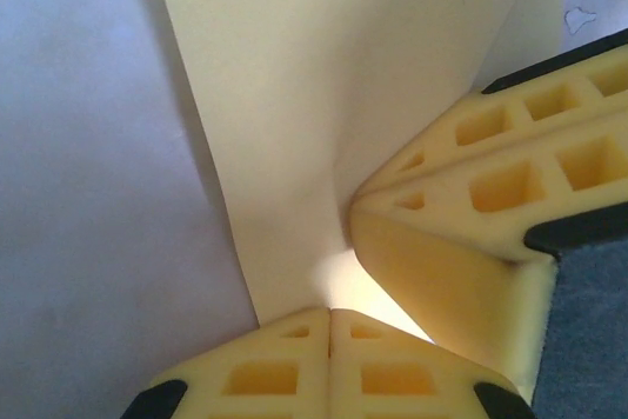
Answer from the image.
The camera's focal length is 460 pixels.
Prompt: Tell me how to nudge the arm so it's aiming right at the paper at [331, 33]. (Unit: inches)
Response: Right 0.0 in, then up 2.3 in.

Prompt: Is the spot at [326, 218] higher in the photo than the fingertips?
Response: Yes.

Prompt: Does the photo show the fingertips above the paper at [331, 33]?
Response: No.

